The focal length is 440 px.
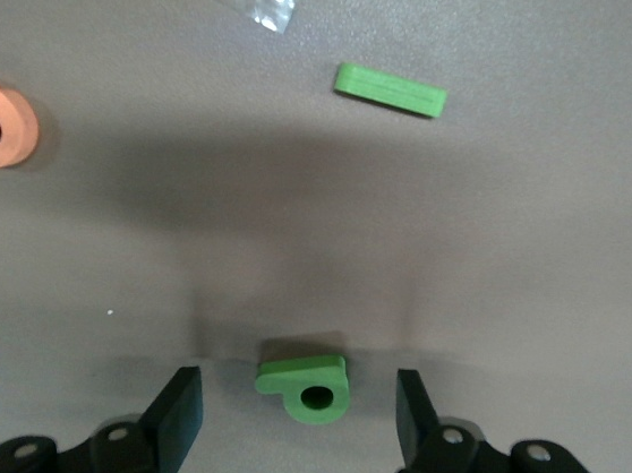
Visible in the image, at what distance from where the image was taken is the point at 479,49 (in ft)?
0.422

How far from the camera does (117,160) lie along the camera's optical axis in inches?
5.51

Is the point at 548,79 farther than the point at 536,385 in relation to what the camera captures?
No

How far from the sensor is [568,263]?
148mm

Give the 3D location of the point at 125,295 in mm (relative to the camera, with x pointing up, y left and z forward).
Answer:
(-21, 66, 154)

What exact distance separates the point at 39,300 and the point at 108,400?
0.147 ft

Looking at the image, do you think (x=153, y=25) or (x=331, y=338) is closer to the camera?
(x=153, y=25)

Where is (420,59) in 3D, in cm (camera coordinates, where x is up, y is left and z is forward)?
(5.3, -3.2, 13.0)

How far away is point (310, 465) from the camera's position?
175mm

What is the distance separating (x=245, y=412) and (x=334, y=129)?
11.0cm

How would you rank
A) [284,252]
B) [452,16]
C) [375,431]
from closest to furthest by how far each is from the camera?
1. [452,16]
2. [284,252]
3. [375,431]

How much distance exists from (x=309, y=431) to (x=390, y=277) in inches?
2.77

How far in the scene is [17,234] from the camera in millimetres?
148

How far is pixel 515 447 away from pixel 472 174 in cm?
8.0

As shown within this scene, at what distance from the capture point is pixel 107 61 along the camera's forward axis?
13.1cm

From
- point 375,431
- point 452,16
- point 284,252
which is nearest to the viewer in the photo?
point 452,16

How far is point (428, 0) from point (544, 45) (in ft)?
0.124

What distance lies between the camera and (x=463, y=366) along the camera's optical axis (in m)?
0.161

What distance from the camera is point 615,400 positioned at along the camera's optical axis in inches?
6.48

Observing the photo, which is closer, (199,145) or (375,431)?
(199,145)

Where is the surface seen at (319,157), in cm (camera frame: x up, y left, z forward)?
(2.5, -0.1, 13.9)

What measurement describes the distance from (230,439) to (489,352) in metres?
0.104

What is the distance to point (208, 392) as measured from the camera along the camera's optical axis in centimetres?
16.6
